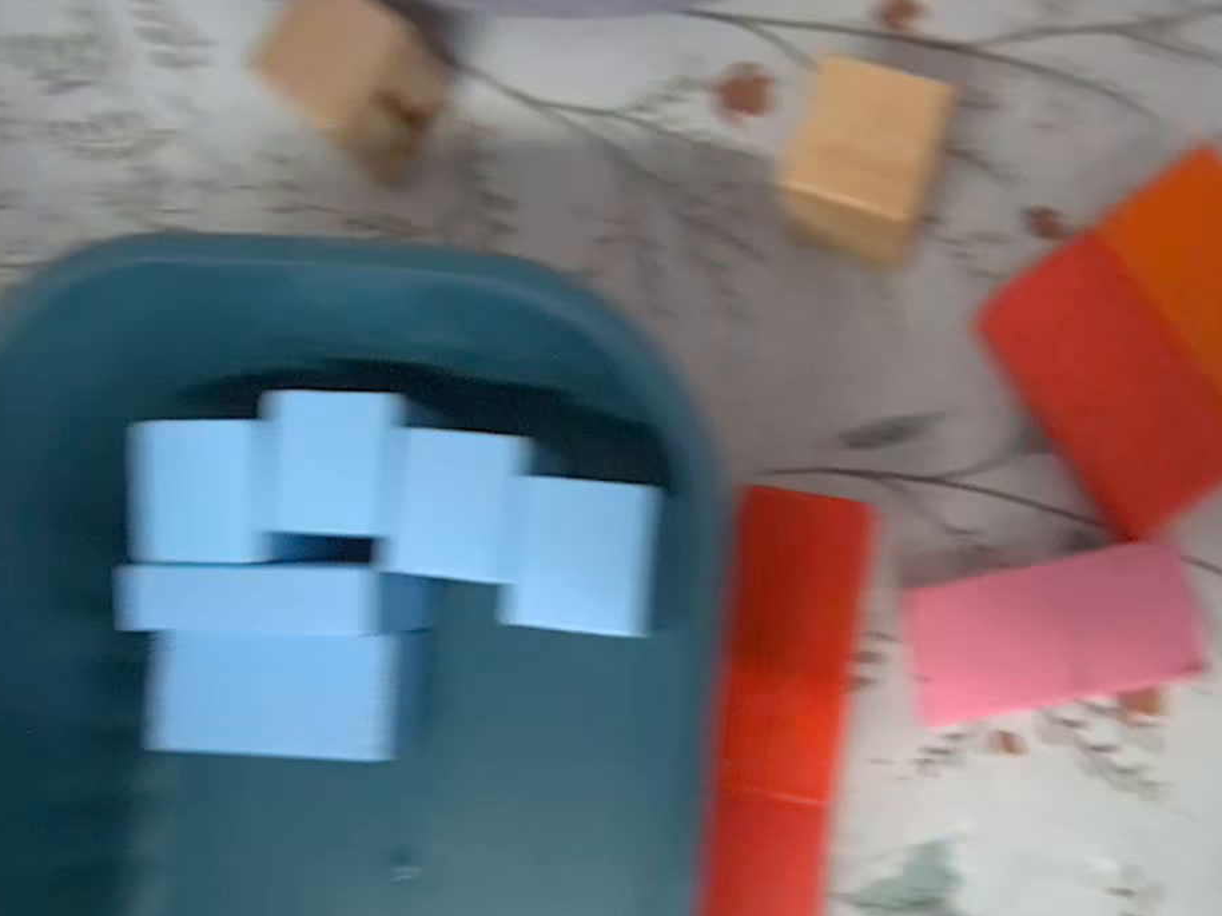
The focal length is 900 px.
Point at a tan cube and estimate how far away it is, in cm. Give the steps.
Position in the image: (870, 139)
Edges: (795, 133), (931, 181)
Apparent span = sqrt((931 - 795)^2 + (181 - 133)^2) = 144 px
Real span: about 3.1 cm
Distance from the camera = focal length * real span / apparent span = 900 * 3.1 / 144 = 19.4 cm
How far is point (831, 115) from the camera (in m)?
0.193
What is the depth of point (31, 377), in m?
0.189
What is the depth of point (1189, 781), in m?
0.201
